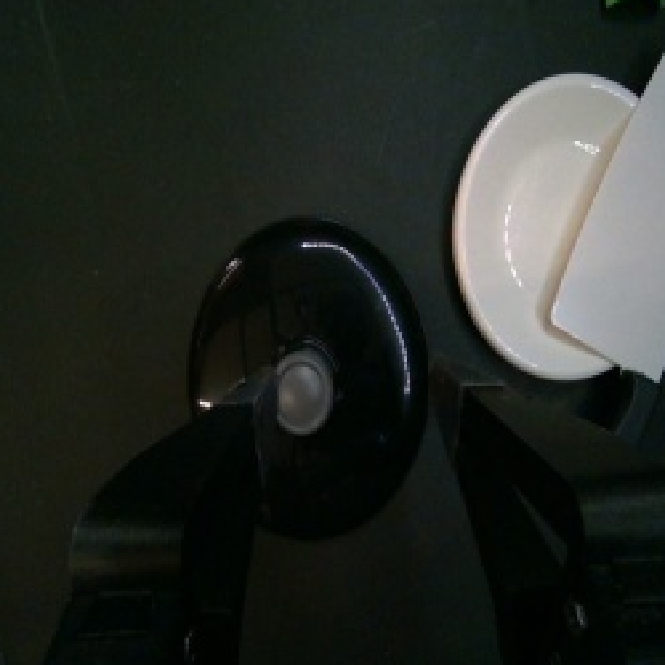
How far does the camera sit from the plate at (546, 227), in cm? Use a full sentence. The distance between the camera and the plate at (546, 227) comes out to 19.1 cm.
Say how far pixel (661, 442) is from the plate at (546, 227). In cm, please. Use a full sentence. The direct distance between pixel (661, 442) and the plate at (546, 227) works out to 9.2 cm.
From the camera's point of view, is pixel (105, 520) or pixel (661, 442) farther away? Use a full sentence. Ranking pixel (661, 442) and pixel (105, 520) by depth, the farther comes out as pixel (661, 442).
What's the straight distance from pixel (105, 520) over to the pot lid at (309, 379), in cm? Use a full sentence. Measured point to point, pixel (105, 520) and the pot lid at (309, 379) are 10.6 cm apart.
Tell me how far into the scene pixel (376, 35) sits, measured from the camera. In cm, please. Use a full sentence. Seen from the camera, pixel (376, 35) lies at a depth of 19.9 cm.
